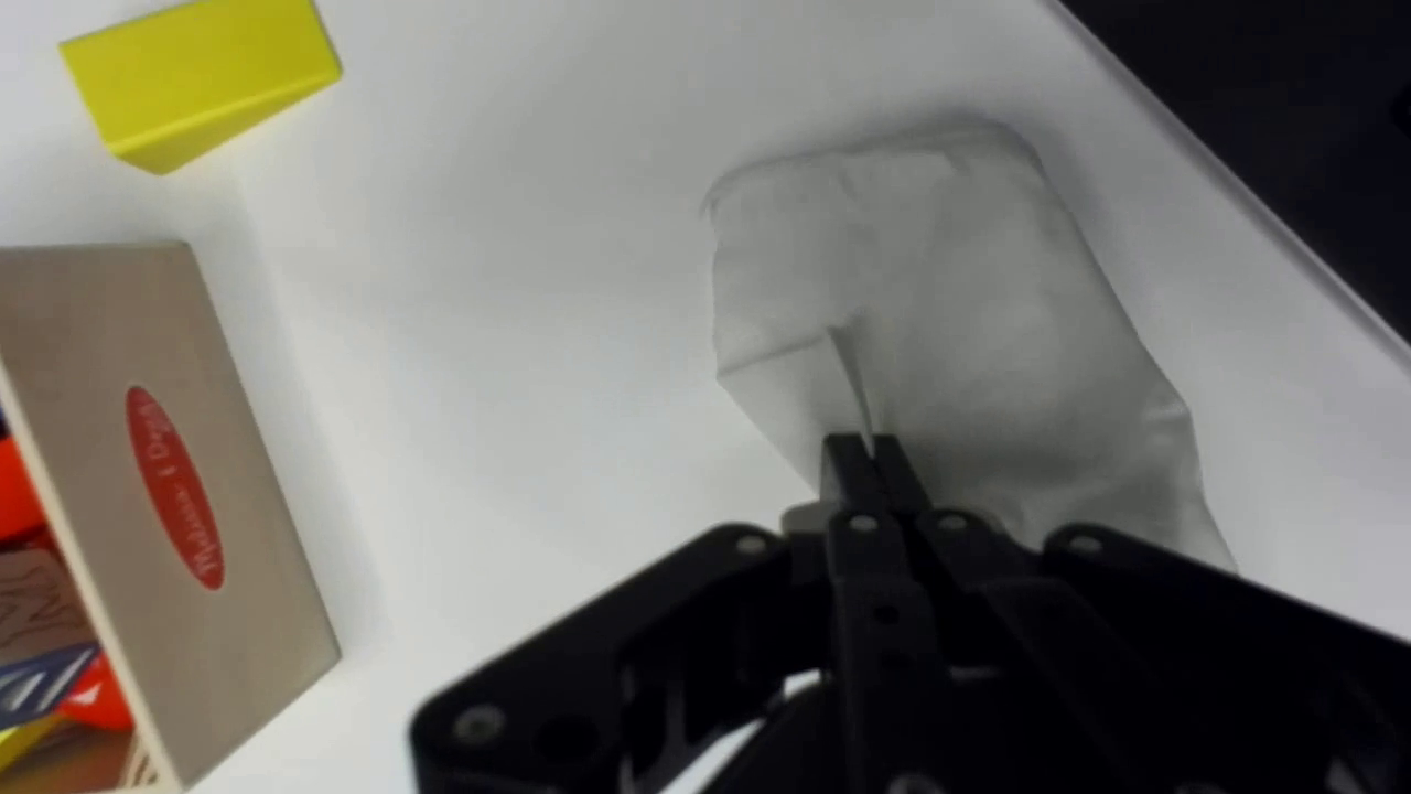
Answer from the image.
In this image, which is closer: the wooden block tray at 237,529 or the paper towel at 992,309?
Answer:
The paper towel
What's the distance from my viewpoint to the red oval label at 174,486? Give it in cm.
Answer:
About 20.5 centimeters
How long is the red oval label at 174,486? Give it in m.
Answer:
About 0.056 meters
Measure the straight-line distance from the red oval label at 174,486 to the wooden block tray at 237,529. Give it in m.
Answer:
About 0.023 meters
